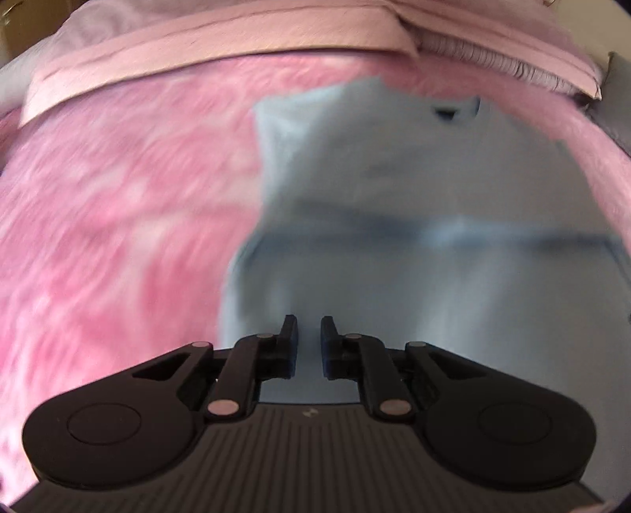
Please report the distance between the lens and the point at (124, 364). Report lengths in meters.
Roughly 0.145 meters
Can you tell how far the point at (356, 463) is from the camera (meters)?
Roughly 0.044 meters
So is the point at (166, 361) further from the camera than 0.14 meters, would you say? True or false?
False
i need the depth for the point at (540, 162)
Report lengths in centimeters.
Roughly 28.5 centimeters
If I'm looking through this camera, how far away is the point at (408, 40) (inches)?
Roughly 15.5 inches
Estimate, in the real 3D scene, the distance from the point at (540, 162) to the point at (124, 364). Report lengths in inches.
Roughly 19.0 inches
